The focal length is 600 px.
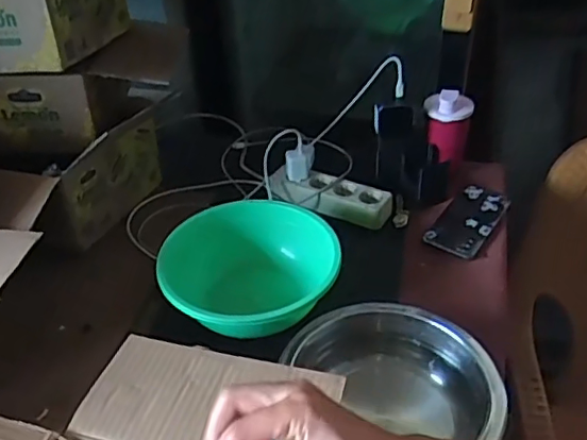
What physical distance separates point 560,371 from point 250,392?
3.330ft

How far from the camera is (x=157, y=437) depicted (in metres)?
0.518

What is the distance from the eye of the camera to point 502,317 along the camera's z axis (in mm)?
837

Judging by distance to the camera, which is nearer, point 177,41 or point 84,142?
point 84,142

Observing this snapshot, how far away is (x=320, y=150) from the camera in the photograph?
1.113 m

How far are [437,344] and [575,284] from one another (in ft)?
1.981

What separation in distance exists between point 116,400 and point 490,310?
0.523 metres

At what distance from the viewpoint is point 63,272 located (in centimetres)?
83.0

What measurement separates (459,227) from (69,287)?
579mm

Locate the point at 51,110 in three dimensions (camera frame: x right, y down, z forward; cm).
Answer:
(-35.1, -16.0, 86.0)

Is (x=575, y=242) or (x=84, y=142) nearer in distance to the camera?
(x=84, y=142)

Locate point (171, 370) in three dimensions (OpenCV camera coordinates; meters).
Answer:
(-0.117, 0.144, 0.572)

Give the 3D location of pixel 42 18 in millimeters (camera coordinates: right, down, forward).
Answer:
(-316, -253, 744)

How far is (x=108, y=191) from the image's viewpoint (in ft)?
3.017

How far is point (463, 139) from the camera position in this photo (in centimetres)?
105.0

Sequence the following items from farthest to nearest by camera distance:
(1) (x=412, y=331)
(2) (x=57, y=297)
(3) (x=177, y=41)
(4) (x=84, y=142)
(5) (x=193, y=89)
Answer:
(5) (x=193, y=89) → (3) (x=177, y=41) → (4) (x=84, y=142) → (2) (x=57, y=297) → (1) (x=412, y=331)

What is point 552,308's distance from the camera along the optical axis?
116.5cm

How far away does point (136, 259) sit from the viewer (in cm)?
88.9

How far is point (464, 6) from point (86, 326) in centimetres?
76.7

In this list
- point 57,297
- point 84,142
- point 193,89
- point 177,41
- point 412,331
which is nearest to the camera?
point 412,331

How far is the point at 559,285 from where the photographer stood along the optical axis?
116.6 centimetres

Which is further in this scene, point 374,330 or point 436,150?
point 436,150

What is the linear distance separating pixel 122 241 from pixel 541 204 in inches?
29.68
